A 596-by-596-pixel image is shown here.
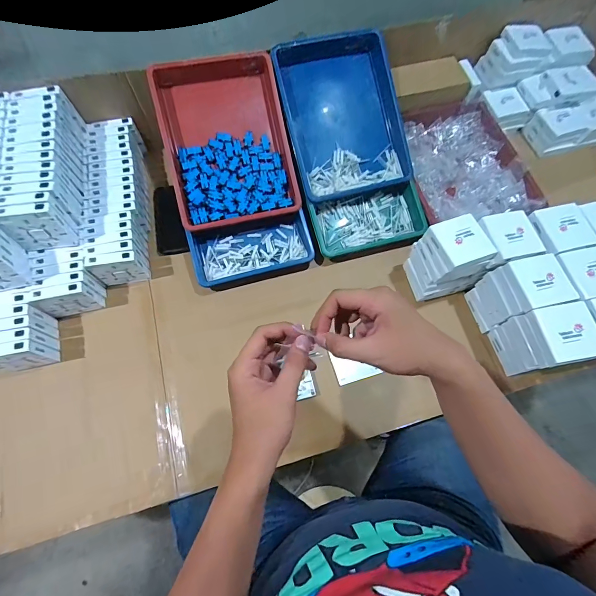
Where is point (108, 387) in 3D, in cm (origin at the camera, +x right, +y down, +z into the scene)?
(-34.4, 16.3, 60.0)

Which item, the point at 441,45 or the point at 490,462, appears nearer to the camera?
the point at 490,462

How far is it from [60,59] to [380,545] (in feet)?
8.182

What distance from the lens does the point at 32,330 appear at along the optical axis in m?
0.556

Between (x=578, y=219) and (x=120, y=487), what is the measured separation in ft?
2.942

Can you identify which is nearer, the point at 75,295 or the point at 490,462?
the point at 490,462

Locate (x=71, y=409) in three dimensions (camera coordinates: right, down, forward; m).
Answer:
(-0.406, 0.199, 0.592)

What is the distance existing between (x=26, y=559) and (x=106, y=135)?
4.271 ft

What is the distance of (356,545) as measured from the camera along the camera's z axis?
312mm

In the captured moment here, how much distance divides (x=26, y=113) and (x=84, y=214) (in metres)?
0.195

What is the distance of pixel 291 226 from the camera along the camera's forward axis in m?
0.696

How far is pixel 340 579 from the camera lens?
10.90 inches

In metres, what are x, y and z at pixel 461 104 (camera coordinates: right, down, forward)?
(0.385, -0.455, 0.775)

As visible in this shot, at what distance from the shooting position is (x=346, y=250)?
0.691m

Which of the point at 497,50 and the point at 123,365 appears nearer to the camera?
the point at 123,365

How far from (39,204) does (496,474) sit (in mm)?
730

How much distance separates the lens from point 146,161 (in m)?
0.758

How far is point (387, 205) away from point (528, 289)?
0.320m

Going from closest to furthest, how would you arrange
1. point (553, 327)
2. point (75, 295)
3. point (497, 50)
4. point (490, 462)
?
point (490, 462) → point (553, 327) → point (75, 295) → point (497, 50)

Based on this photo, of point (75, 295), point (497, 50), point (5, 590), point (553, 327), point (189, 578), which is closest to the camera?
point (189, 578)

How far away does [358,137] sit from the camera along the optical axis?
70.8 centimetres

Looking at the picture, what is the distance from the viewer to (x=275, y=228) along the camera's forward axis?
0.697m

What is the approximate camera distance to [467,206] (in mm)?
727
